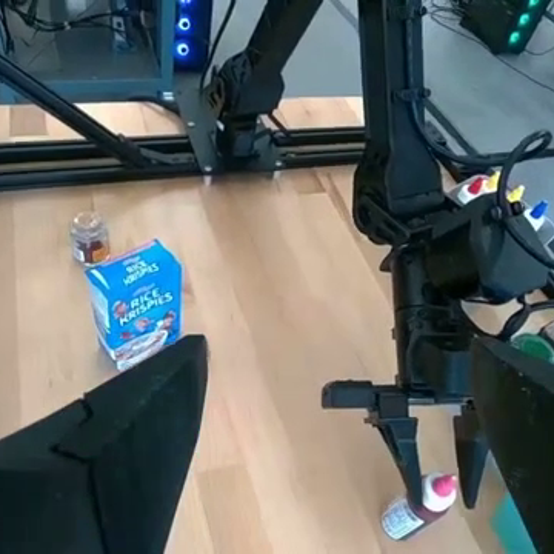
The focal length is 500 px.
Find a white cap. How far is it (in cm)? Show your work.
Location: (440, 482)
Edge pixels: (439, 473), (439, 511)
Size in the image = 511 - 473 = 38 px
Physical size ≈ 2.9 cm
Depth = focal length × physical size / size in the image = 500 × 2.9 / 38 = 38.2 cm
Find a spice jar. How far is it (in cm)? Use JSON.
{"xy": [88, 228], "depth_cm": 55.1}
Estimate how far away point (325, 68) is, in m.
2.753
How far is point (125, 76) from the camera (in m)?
1.922
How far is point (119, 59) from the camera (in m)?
1.982
